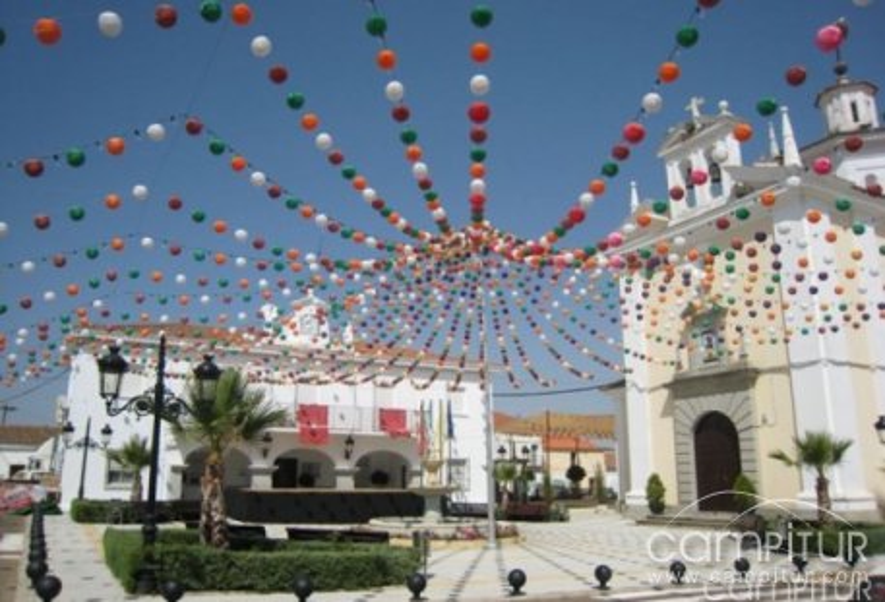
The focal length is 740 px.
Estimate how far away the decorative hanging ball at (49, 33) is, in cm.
582.8
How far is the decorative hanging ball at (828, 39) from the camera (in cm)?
588.3
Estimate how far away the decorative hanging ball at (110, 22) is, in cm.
595.9
